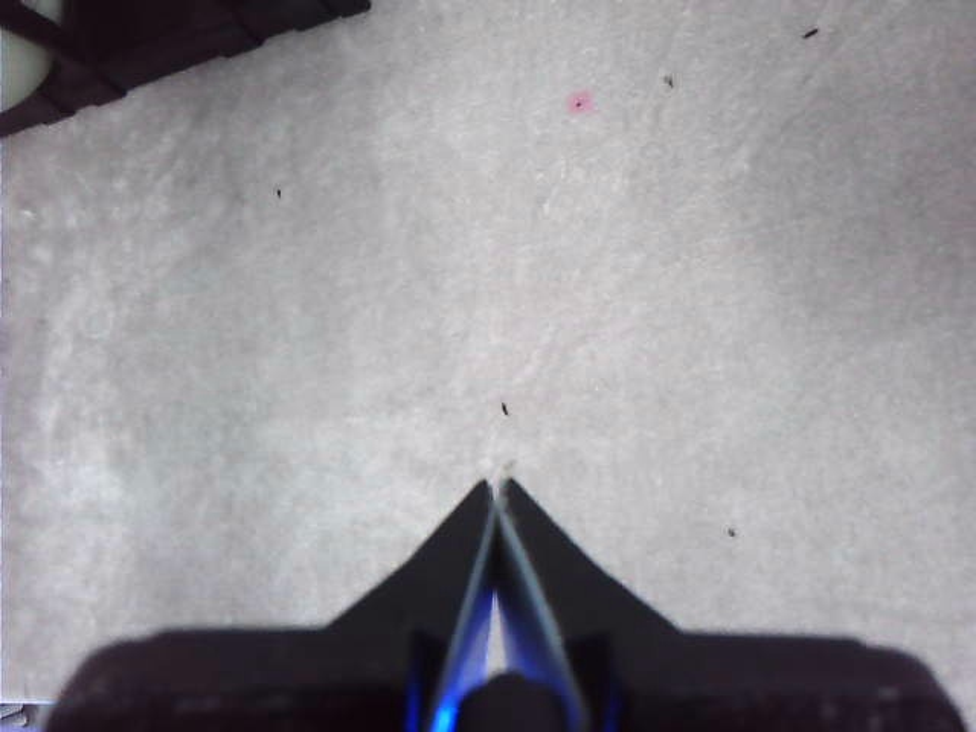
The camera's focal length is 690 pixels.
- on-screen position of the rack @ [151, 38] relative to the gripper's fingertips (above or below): above
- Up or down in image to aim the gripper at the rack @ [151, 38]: up
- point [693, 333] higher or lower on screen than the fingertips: higher
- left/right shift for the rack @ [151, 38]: 18.0 cm to the left
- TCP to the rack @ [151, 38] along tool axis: 28.1 cm
